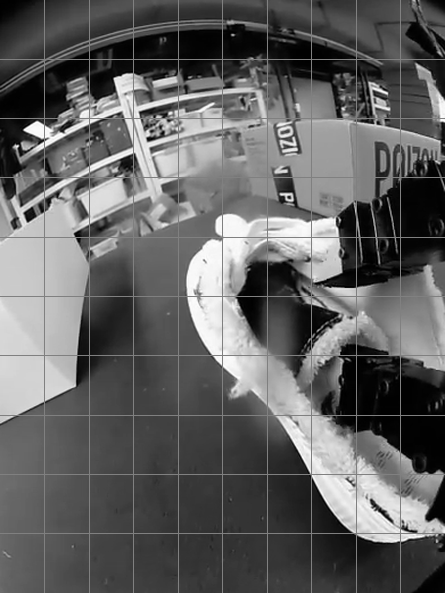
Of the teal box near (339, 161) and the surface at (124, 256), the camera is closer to the teal box near (339, 161).
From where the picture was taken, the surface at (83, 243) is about 2.044 meters away.
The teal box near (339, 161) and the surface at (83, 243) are 2.371 meters apart.
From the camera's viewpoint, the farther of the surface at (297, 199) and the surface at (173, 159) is the surface at (173, 159).
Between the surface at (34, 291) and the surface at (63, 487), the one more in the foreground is the surface at (63, 487).
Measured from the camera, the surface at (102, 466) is 0.120 meters away.
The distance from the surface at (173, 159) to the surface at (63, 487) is 2.209 meters.
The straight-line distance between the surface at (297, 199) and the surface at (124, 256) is 0.321 meters.
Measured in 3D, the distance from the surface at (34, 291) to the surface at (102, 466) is 0.163 meters.
